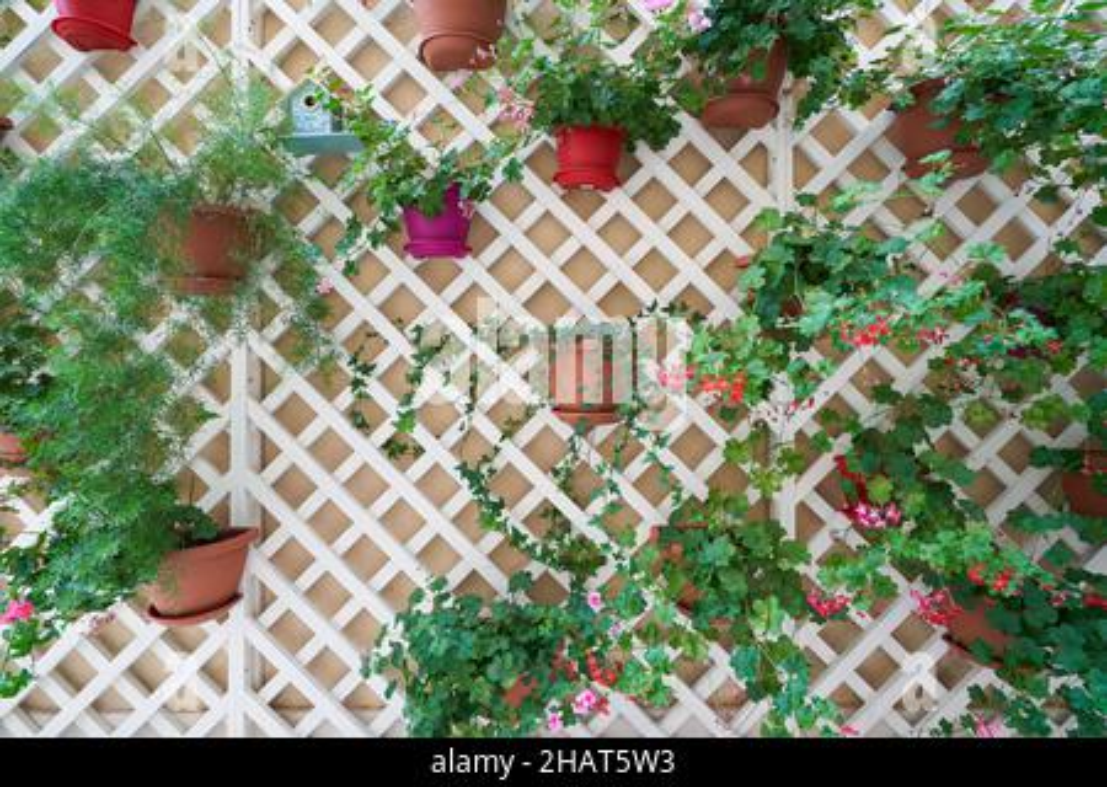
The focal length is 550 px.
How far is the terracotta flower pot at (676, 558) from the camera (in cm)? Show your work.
Endpoints: (687, 524), (685, 611)
Real size ≈ 17.9 cm
Size in the image = sqrt((687 - 685)^2 + (611 - 524)^2) = 87 px
Distance = focal length * real size / size in the image = 550 * 17.9 / 87 = 113.2 cm
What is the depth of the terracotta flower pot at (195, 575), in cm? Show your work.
Endpoints: (148, 589), (254, 544)
Real size ≈ 23.6 cm
Size in the image = sqrt((254 - 148)^2 + (589 - 544)^2) = 115 px
Distance = focal length * real size / size in the image = 550 * 23.6 / 115 = 112.9 cm
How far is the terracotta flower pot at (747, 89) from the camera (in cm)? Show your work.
Endpoints: (701, 121), (786, 55)
Real size ≈ 21.0 cm
Size in the image = sqrt((786 - 701)^2 + (121 - 55)^2) = 108 px
Distance = focal length * real size / size in the image = 550 * 21.0 / 108 = 106.9 cm
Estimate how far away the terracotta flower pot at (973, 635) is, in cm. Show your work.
Endpoints: (946, 637), (1008, 638)
Real size ≈ 12.5 cm
Size in the image = sqrt((1008 - 946)^2 + (638 - 637)^2) = 62 px
Distance = focal length * real size / size in the image = 550 * 12.5 / 62 = 110.9 cm
